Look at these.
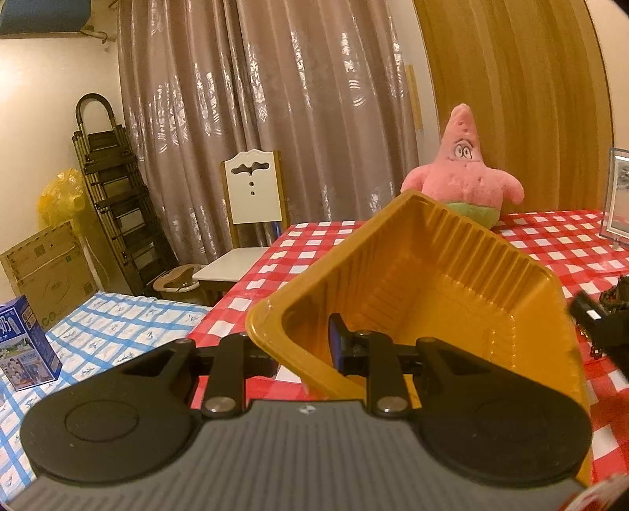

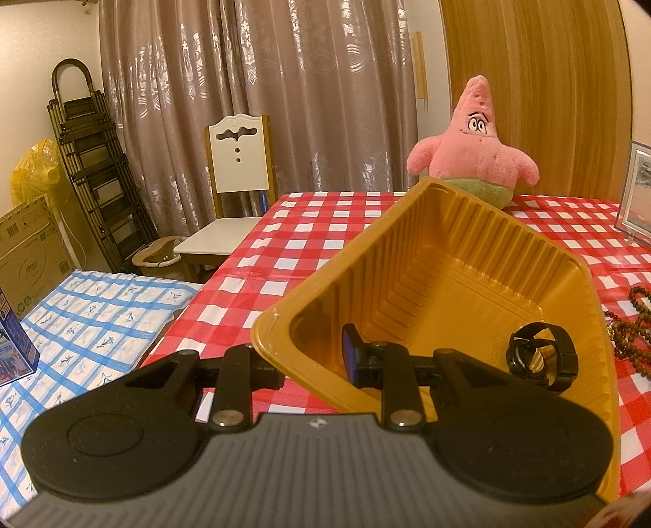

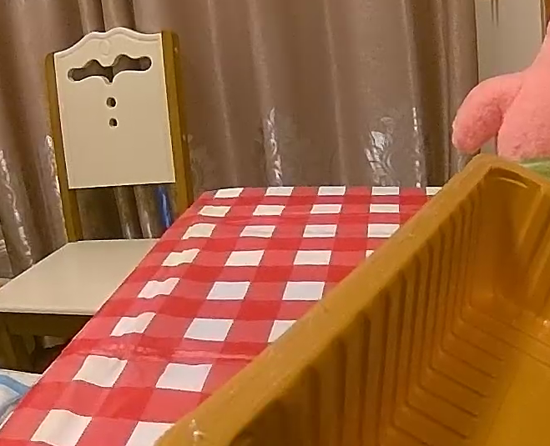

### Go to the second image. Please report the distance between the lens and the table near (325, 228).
The camera sees the table near (325, 228) at a depth of 0.48 m.

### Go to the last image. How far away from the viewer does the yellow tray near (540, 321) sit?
The depth of the yellow tray near (540, 321) is 0.29 m.

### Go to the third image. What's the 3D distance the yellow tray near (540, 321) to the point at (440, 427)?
The segment joining the yellow tray near (540, 321) and the point at (440, 427) has a length of 0.10 m.

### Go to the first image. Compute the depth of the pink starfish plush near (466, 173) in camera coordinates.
The distance between the lens and the pink starfish plush near (466, 173) is 0.44 m.

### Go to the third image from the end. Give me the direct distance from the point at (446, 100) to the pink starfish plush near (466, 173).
The vector from the point at (446, 100) to the pink starfish plush near (466, 173) has a length of 0.19 m.

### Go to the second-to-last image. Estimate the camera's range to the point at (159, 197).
The estimated depth of the point at (159, 197) from the camera is 1.78 m.

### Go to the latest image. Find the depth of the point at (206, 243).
Seen from the camera, the point at (206, 243) lies at a depth of 0.53 m.

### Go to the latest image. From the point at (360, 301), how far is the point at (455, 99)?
The 3D distance between the point at (360, 301) and the point at (455, 99) comes to 1.32 m.

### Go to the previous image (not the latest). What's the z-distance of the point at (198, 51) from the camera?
The camera sees the point at (198, 51) at a depth of 1.23 m.

